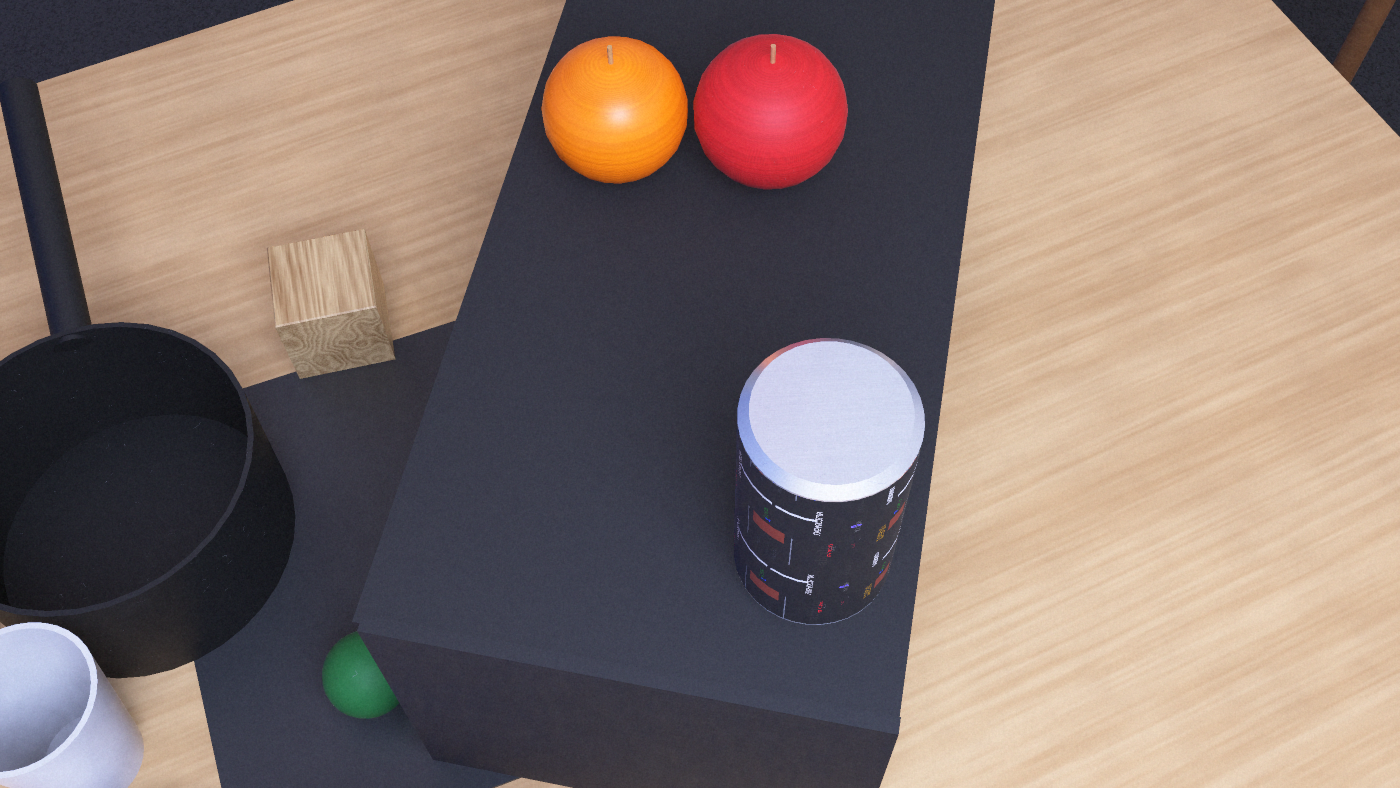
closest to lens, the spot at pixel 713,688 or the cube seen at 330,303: The spot at pixel 713,688
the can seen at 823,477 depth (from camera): 48.6 cm
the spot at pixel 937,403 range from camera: 64.1 cm
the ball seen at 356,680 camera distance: 72.4 cm
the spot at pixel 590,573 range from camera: 60.1 cm
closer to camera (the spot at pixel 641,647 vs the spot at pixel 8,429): The spot at pixel 641,647
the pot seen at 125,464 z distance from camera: 83.3 cm
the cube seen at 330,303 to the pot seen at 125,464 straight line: 15.4 cm
